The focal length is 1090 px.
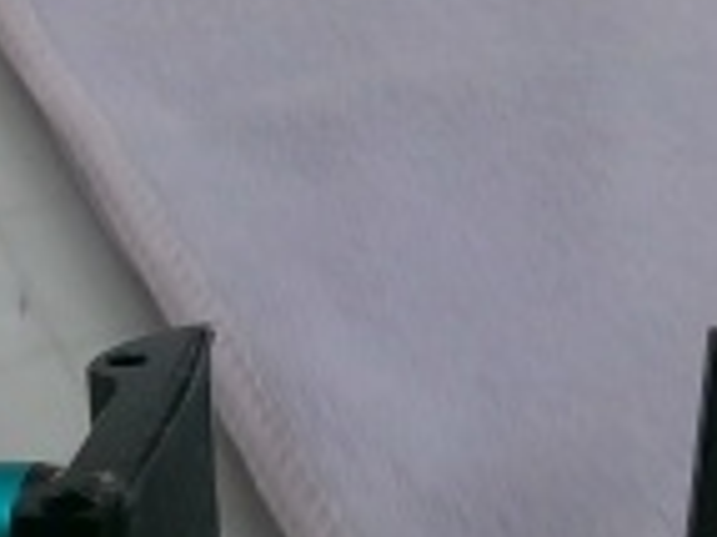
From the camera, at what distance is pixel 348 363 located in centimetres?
15.3

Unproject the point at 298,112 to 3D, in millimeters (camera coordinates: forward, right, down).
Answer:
(184, -10, -25)

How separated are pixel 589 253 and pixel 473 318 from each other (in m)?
0.030

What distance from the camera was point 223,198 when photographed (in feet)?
0.545

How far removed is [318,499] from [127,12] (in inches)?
3.77

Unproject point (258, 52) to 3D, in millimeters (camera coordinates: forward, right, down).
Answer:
(191, -17, -37)

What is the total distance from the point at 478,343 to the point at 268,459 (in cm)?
4.1

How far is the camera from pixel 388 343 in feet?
0.515

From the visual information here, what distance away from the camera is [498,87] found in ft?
0.678

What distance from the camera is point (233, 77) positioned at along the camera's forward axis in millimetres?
185

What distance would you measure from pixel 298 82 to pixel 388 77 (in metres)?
0.018

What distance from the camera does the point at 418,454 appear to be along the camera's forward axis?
14.7cm

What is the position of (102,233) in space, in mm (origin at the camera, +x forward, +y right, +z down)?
(155, -36, -5)

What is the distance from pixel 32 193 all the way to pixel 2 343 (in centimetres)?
2.7

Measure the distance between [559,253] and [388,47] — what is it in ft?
0.171

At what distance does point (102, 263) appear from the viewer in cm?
15.2

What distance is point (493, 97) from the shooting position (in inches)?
8.04

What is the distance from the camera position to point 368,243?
0.553 ft
